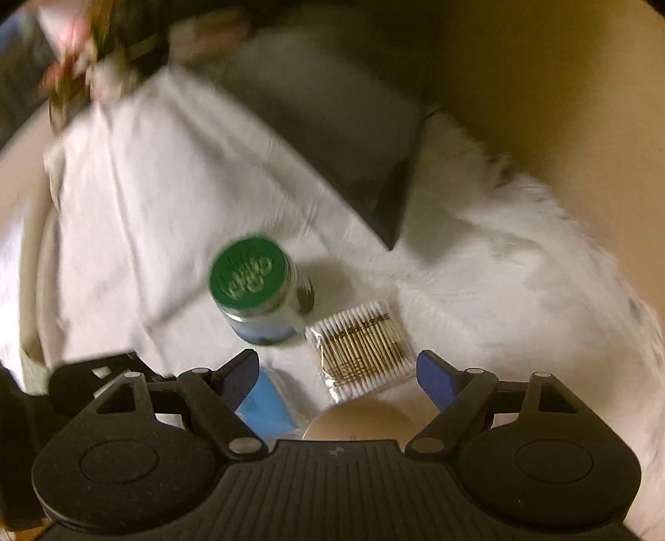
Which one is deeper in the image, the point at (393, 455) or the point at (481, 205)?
the point at (481, 205)
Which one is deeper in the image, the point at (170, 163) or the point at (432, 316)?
the point at (170, 163)
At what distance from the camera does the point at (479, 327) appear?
25.0 cm
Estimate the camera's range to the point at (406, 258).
27.9 cm
